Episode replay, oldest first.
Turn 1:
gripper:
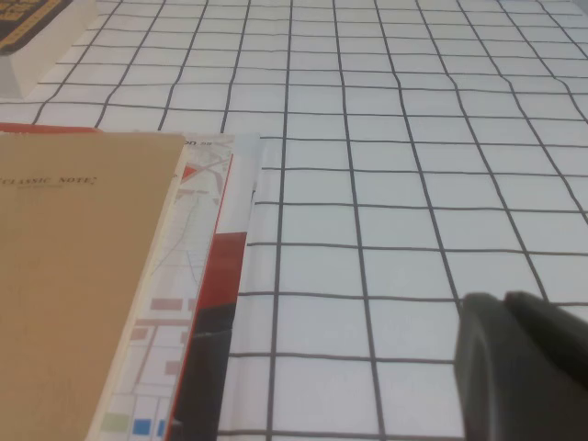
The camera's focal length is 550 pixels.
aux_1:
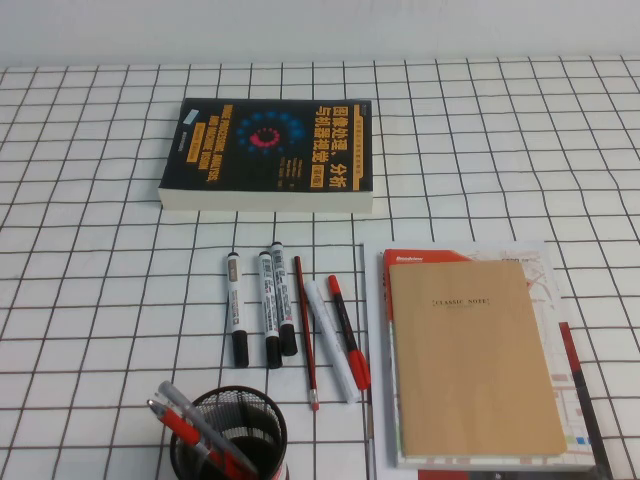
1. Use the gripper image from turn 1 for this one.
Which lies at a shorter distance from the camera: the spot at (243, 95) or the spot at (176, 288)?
the spot at (176, 288)
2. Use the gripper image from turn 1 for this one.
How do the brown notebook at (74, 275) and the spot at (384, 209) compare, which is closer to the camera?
the brown notebook at (74, 275)
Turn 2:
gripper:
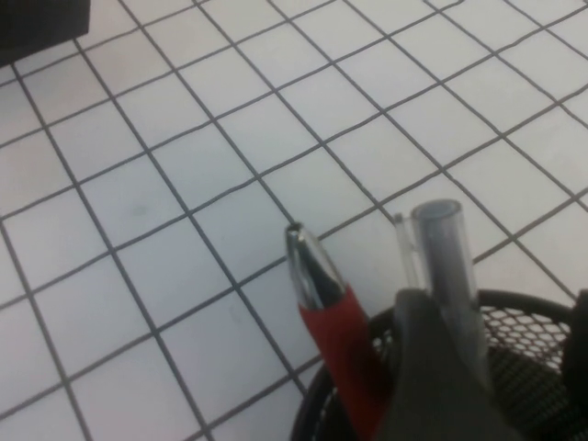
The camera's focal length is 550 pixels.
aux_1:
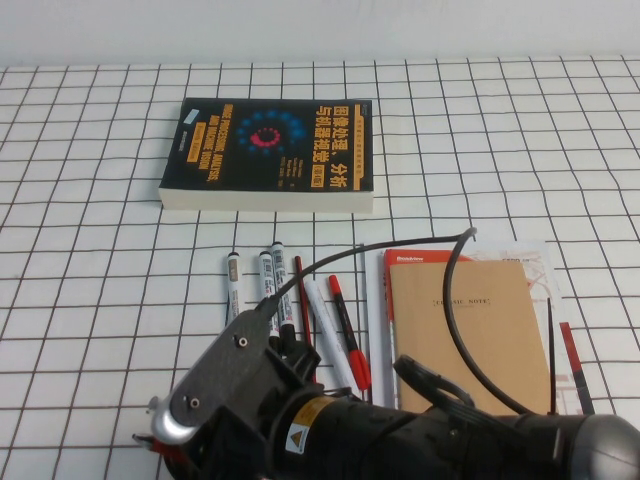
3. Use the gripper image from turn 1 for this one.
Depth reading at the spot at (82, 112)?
approximately 43.0 centimeters
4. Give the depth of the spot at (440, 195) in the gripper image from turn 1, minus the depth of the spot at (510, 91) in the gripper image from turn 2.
5.8 centimeters
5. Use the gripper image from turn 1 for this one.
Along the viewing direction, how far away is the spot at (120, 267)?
approximately 27.2 centimeters
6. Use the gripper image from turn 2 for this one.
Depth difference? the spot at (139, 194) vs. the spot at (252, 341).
approximately 4.5 centimeters
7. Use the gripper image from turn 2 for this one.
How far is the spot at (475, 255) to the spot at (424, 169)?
approximately 5.3 centimeters
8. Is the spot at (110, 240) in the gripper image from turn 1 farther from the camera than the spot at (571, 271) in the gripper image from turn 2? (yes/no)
yes
